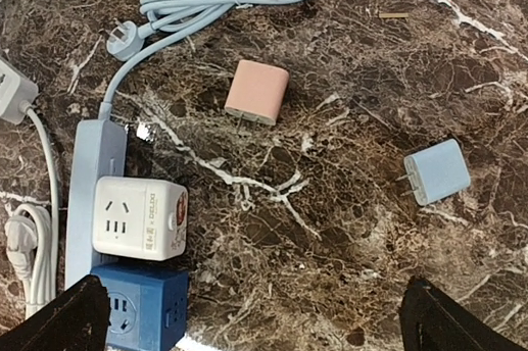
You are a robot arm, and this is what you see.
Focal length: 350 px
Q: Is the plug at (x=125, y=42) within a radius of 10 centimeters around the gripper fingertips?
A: No
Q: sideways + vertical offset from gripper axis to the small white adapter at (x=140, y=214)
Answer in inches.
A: 3.1 inches to the left and 2.6 inches down
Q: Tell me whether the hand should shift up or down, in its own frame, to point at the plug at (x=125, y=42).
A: Up
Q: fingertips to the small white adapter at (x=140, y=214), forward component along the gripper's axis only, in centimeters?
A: 11.4 centimeters
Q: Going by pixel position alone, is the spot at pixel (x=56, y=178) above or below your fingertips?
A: Above
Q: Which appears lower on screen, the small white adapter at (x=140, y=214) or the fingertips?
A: The fingertips
